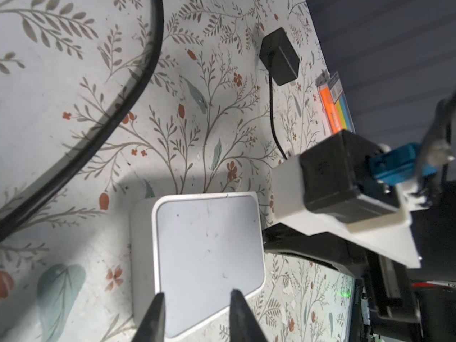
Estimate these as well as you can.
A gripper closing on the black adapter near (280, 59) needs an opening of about 4.1 centimeters.
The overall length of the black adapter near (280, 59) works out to 5.8 centimeters.
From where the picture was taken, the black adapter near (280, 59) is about 27.8 centimeters away.
